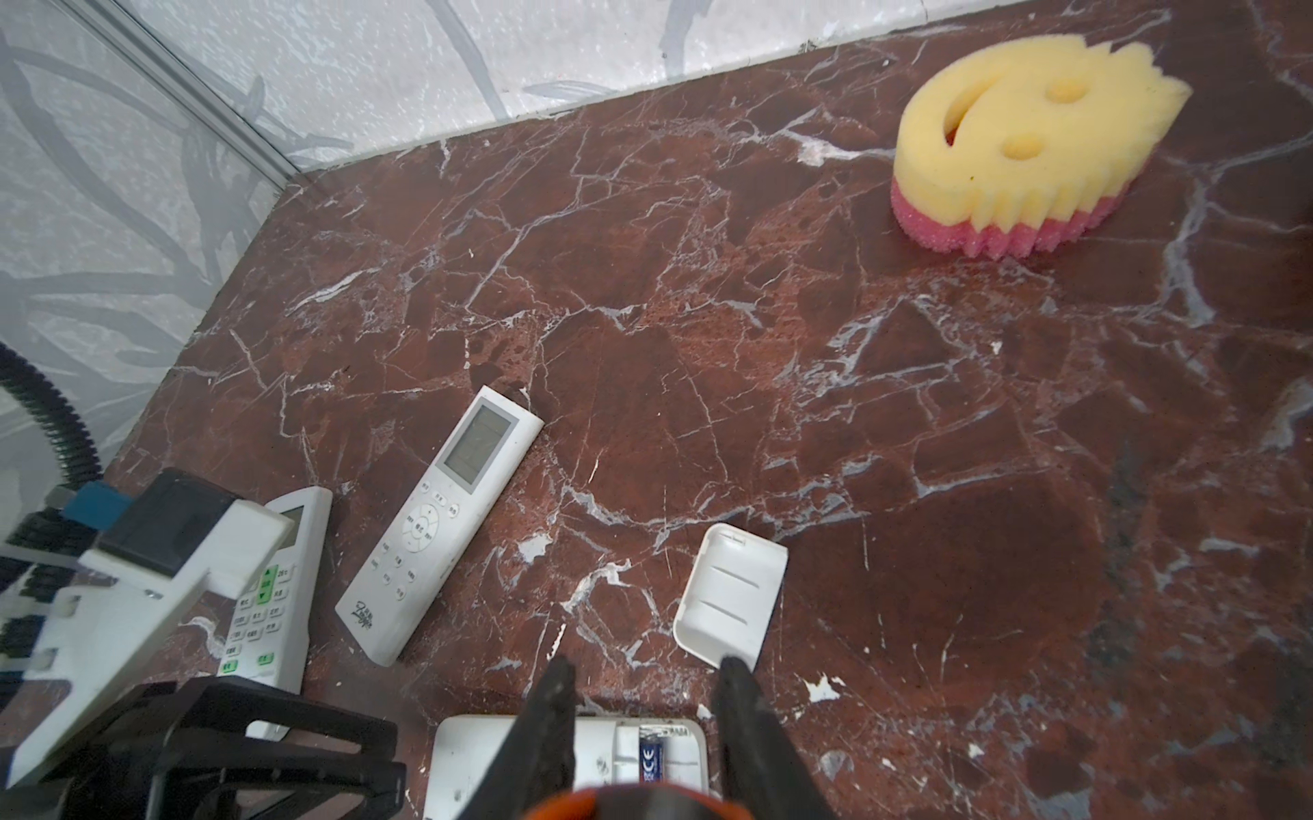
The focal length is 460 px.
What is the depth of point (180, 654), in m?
0.33
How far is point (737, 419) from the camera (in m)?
0.25
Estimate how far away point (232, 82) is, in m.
0.56
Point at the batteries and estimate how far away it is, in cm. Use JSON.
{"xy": [654, 759], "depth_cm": 19.0}
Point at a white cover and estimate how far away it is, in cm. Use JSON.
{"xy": [732, 593], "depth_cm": 21.0}
